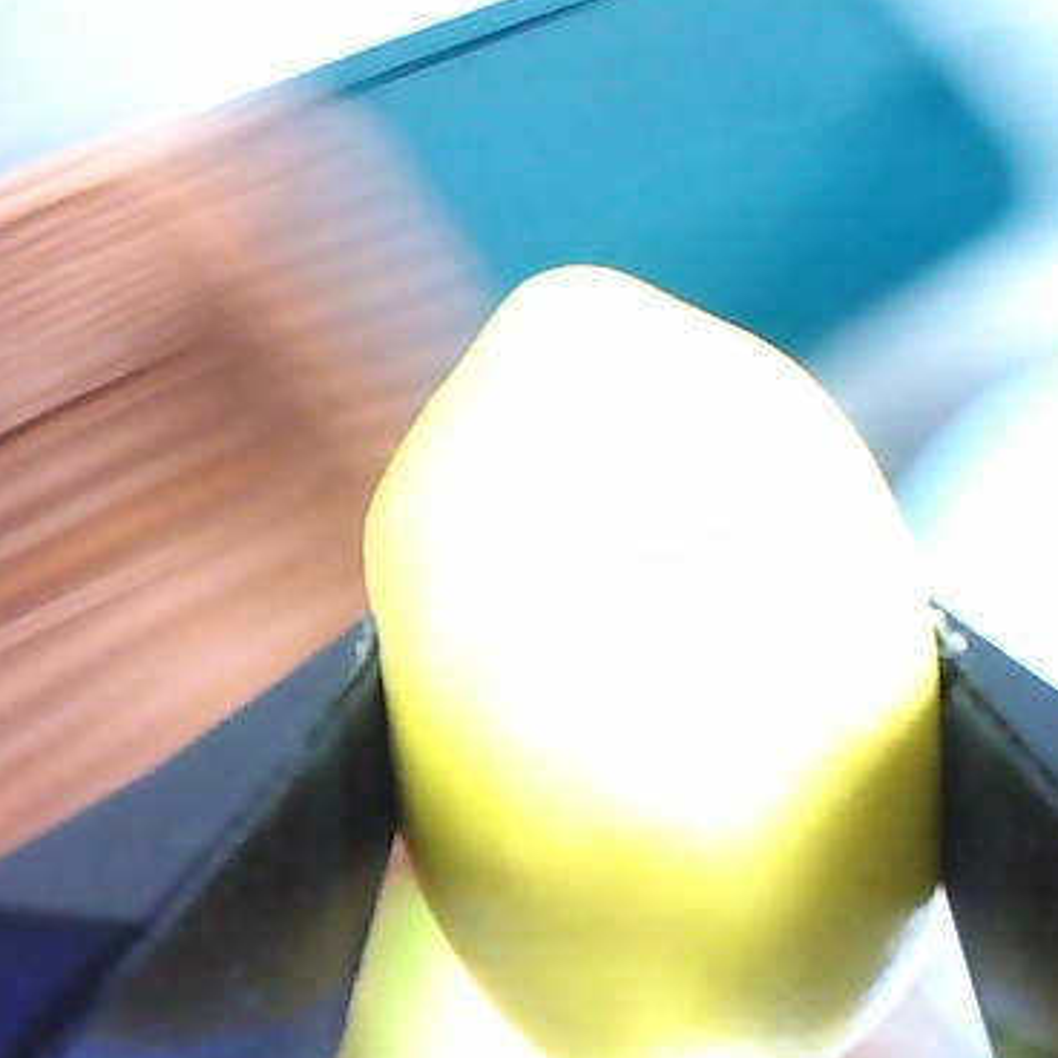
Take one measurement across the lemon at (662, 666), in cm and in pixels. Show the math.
Real size ≈ 4.8 cm
Endpoints: (380, 666), (938, 666)
Apparent size = 938 - 380 = 558 px
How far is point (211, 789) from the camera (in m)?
0.09
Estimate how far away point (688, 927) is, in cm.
10.0
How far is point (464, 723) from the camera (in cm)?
10.4
